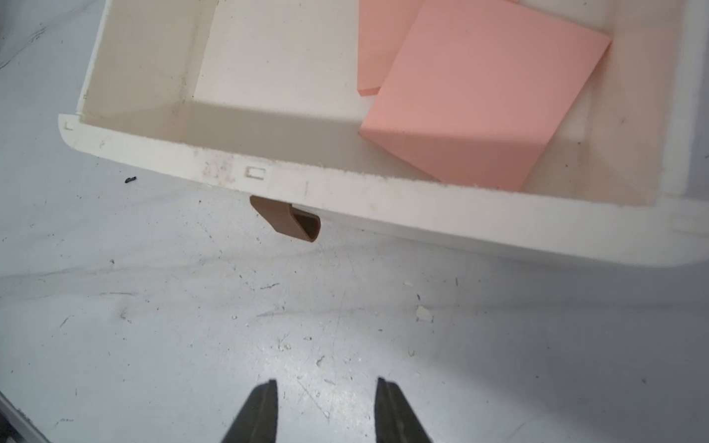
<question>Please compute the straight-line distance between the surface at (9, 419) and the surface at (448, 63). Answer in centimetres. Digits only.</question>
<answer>40.9</answer>
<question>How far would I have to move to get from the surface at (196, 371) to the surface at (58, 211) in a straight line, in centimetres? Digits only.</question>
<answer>19.5</answer>
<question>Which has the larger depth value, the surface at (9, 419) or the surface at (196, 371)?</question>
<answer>surface at (9, 419)</answer>
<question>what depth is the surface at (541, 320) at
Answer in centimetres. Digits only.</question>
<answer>15.9</answer>
